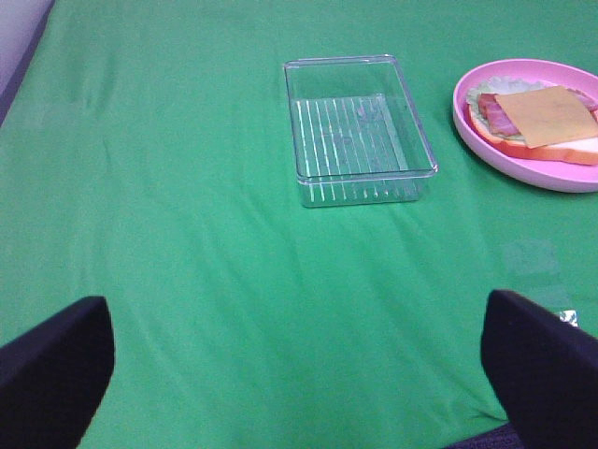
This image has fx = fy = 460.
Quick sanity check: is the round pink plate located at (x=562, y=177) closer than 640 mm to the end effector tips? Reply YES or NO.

YES

